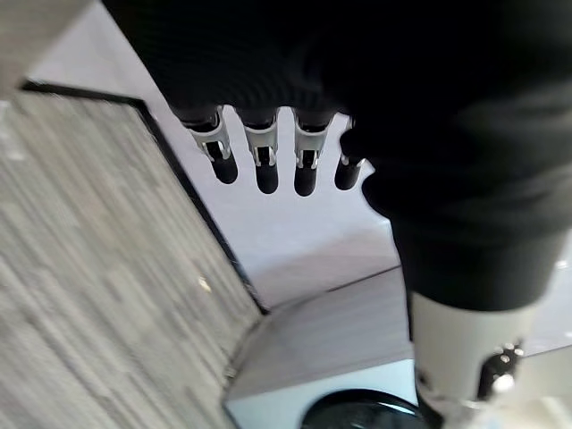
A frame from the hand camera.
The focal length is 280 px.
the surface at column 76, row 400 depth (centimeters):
59.2
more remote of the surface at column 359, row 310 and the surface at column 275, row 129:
surface at column 359, row 310
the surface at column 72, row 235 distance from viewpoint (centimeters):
71.3
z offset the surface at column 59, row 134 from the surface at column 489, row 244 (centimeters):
70.1
